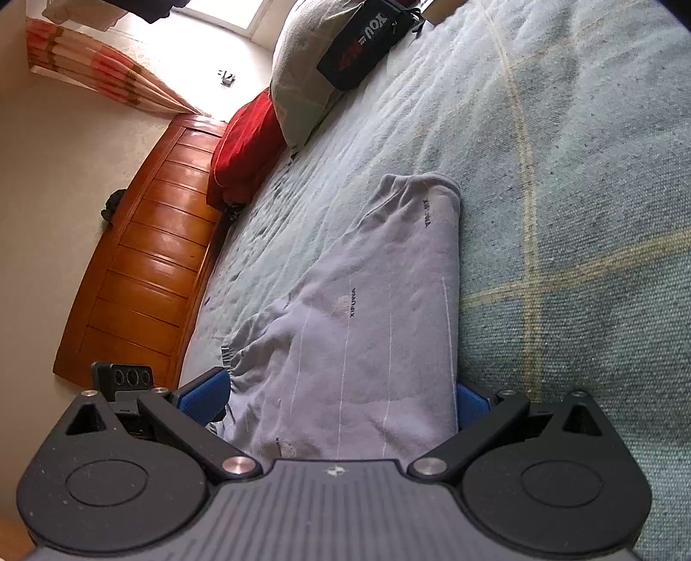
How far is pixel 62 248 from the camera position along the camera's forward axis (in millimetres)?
1042

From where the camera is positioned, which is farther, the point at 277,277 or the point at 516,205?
the point at 277,277

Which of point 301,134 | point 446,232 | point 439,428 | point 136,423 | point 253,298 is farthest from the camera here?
point 301,134

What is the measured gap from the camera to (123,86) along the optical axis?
4.096 ft

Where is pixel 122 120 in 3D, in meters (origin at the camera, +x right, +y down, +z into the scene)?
(-1.228, -0.918, 1.328)

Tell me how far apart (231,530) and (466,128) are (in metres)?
0.228

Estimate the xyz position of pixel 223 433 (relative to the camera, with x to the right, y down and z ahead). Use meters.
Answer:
(-0.133, 0.166, 0.307)

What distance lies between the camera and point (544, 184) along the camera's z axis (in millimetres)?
124

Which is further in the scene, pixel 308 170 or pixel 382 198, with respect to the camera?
pixel 308 170

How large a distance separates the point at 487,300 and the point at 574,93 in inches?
4.85

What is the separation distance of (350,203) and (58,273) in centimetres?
144.2

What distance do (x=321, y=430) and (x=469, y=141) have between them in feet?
0.672

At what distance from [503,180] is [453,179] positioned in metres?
0.033

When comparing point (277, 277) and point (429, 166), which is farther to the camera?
point (277, 277)

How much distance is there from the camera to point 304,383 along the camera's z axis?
8.56 inches

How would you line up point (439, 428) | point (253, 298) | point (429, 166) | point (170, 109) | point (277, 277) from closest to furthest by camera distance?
point (439, 428) < point (429, 166) < point (277, 277) < point (253, 298) < point (170, 109)

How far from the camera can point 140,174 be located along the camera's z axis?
1.294 meters

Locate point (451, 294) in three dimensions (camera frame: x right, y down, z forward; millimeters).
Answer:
(49, 6, 144)

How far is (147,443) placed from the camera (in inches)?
2.07

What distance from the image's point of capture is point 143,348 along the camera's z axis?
108.3 centimetres

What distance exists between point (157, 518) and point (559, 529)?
6.5 cm

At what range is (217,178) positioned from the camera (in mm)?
1077

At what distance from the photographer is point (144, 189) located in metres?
1.277
